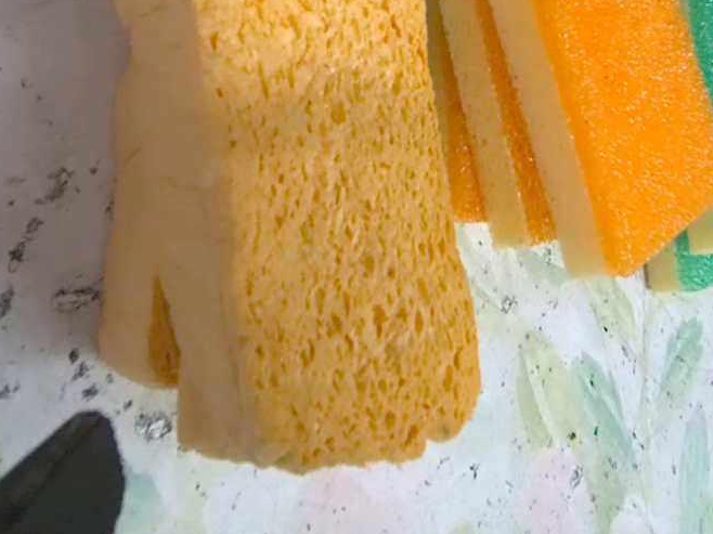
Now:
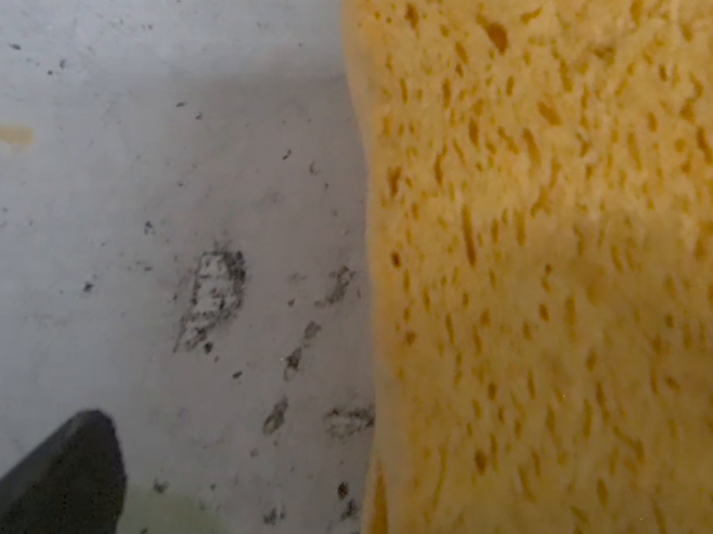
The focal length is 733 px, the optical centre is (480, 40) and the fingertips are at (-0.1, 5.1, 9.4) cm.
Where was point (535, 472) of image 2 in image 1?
[310, 226]
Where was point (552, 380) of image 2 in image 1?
[316, 171]
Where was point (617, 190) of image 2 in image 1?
[346, 54]
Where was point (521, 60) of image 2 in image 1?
out of view
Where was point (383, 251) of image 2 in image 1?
[209, 90]
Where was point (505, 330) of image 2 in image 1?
[287, 140]
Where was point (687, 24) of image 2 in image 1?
out of view
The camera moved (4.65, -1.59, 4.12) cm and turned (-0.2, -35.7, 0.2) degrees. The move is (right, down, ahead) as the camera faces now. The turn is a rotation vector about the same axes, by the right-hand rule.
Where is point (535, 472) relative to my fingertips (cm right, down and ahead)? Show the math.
Same point in image 1: (310, 226)
Lens distortion: small
Corrected for the turn = (310, 226) rotated by (0.2, 35.7, -0.2) degrees = (786, 233)
Shift in x = 786 - 535 = 251 px
Pixels from centre = 786 - 480 = 306 px
Depth = (focal length * move right - pixels from centre * move ahead) / shift = (733 * 4.65 - 306 * 4.12) / 251 = (3408.45 - 1260.72) / 251 = 2147.73 / 251 = 8.6 cm
Right of the camera ~ 0.7 cm
Down from the camera ~ 4.7 cm
Offset = (right, down, depth) - fingertips = (0.7, 4.7, 8.6) - (-0.1, 5.1, 9.4) = (0.8, -0.4, -0.8) cm
Would closing now pinch that exact spot? yes
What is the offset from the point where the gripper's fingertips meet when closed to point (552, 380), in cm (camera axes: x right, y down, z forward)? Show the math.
Same point in image 1: (316, 171)
Lens distortion: small
Corrected for the turn = (316, 171) rotated by (0.2, 35.7, -0.2) degrees = (793, 176)
Shift in x = 793 - 552 = 241 px
Pixels from centre = 793 - 480 = 313 px
Depth = (focal length * move right - pixels from centre * move ahead) / shift = (733 * 4.65 - 313 * 4.12) / 241 = (3408.45 - 1289.56) / 241 = 2118.89 / 241 = 8.8 cm
Right of the camera ~ 0.9 cm
Down from the camera ~ 3.8 cm
Offset = (right, down, depth) - fingertips = (0.9, 3.8, 8.8) - (-0.1, 5.1, 9.4) = (1.0, -1.3, -0.6) cm
Would closing now pinch that exact spot? maybe
